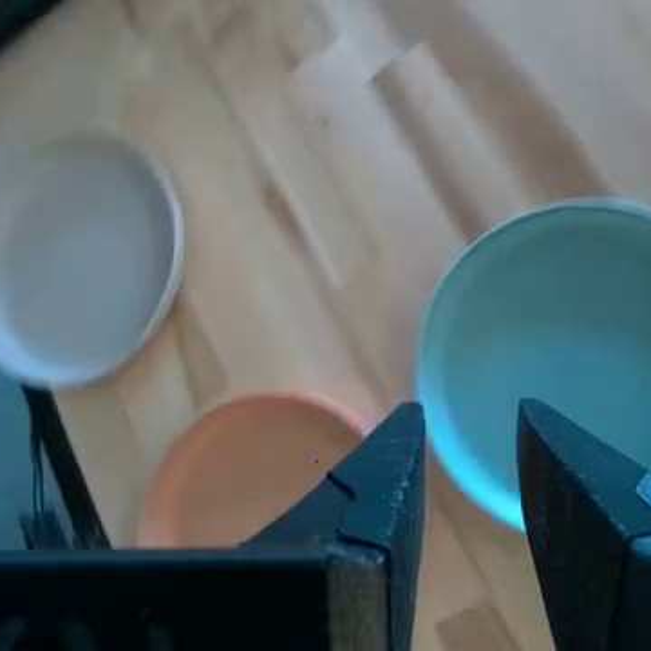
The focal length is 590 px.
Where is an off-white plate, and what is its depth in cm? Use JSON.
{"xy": [76, 228], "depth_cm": 44.4}
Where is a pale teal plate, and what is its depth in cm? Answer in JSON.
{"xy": [595, 317], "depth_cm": 33.8}
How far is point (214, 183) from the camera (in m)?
0.42
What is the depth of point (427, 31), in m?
0.39
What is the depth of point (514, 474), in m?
0.34
